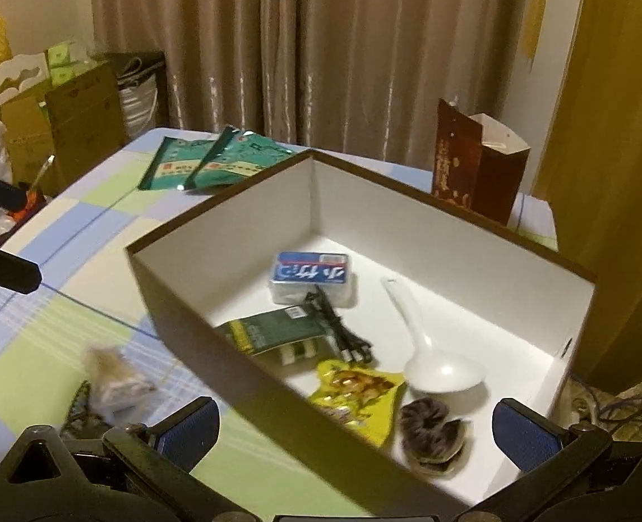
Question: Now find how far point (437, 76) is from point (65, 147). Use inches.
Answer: 46.4

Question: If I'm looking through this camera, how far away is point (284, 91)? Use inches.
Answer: 54.8

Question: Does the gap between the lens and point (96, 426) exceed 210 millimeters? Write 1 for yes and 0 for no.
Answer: 1

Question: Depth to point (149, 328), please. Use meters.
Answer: 0.420

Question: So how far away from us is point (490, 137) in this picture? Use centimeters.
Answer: 49.2

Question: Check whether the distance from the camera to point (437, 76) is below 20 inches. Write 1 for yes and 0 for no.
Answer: 0

